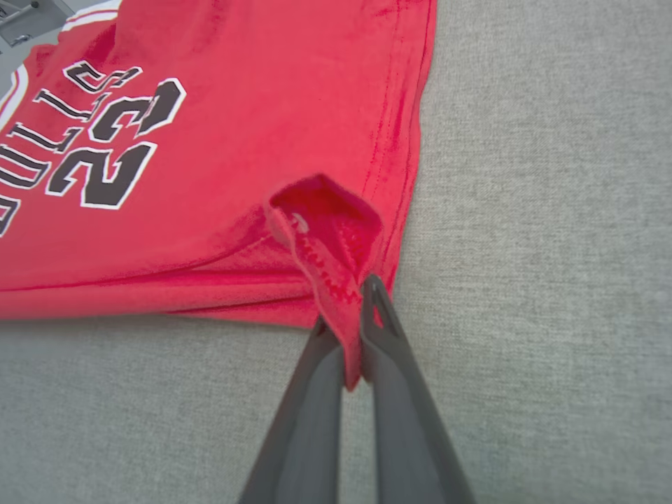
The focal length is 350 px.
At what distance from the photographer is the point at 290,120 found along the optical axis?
0.179 metres

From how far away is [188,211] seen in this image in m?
0.173

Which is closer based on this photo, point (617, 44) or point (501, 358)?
point (501, 358)

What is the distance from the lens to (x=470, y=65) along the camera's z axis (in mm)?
167

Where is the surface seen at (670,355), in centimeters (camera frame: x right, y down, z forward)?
(10.9, 3.4, 10.5)

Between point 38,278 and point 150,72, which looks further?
point 150,72

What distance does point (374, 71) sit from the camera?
0.176 metres

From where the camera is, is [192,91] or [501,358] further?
[192,91]

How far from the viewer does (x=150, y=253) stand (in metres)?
0.165

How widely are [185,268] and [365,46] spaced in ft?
0.487

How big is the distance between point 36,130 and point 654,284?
36.8 cm

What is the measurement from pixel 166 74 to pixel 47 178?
0.341ft

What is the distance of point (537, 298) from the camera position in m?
0.123

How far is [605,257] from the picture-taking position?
0.393 feet

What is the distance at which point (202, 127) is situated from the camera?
198 millimetres

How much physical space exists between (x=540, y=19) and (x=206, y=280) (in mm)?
208

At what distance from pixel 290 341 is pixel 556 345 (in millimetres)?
101

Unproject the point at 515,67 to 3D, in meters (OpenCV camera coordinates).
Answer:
(0.086, -0.088, 0.159)

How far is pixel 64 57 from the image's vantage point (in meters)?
0.282

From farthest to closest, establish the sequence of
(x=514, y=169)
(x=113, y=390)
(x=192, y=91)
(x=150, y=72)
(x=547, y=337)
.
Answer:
(x=150, y=72)
(x=192, y=91)
(x=113, y=390)
(x=514, y=169)
(x=547, y=337)

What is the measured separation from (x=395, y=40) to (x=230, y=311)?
16.1cm

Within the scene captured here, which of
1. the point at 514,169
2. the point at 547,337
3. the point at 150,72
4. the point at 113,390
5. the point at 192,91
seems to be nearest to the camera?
the point at 547,337

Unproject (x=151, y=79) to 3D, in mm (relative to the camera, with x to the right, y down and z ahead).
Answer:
(-128, -120, 237)
